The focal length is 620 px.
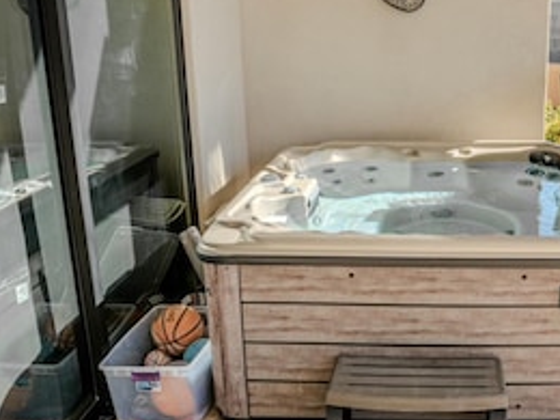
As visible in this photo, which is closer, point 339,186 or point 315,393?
point 315,393

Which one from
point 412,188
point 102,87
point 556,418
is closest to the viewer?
point 556,418

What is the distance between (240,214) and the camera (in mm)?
2527

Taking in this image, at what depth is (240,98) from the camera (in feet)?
13.1

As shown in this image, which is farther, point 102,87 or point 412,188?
point 412,188

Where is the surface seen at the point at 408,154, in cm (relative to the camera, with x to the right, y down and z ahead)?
(76, -33, 359)

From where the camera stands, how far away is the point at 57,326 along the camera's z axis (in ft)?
7.65

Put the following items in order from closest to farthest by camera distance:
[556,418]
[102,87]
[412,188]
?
[556,418] < [102,87] < [412,188]

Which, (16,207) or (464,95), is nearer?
(16,207)

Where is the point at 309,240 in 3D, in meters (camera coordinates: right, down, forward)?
(0.11, 0.10, 2.16)

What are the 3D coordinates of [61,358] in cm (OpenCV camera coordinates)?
(-68, 48, 235)

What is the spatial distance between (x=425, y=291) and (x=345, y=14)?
2.33 meters

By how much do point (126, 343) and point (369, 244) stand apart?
98 centimetres

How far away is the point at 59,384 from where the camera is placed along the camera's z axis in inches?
91.8

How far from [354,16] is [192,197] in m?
1.52

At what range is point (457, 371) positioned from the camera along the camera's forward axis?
1986mm

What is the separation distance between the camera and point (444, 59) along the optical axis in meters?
3.75

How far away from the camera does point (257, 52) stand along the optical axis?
13.2 feet

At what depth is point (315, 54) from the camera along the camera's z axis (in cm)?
394

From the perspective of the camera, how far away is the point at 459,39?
3.70 meters

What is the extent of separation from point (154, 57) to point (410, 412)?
1926 mm

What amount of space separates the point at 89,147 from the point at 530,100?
260 centimetres

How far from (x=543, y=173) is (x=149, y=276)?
1983 millimetres
